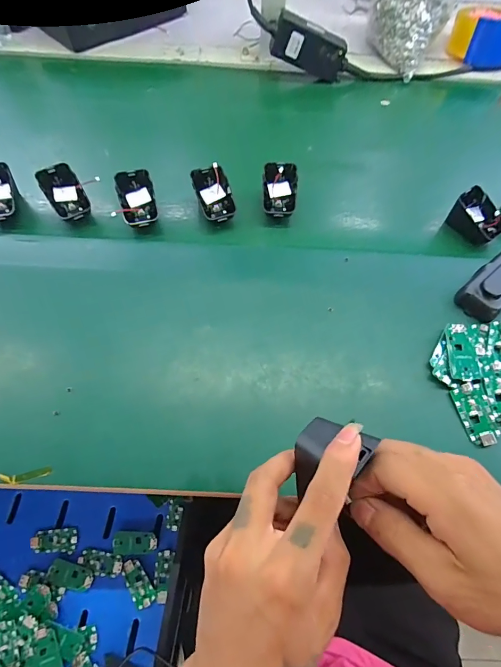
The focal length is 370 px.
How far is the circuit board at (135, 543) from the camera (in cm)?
52.8
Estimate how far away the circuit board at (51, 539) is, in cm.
53.0
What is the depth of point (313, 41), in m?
0.564
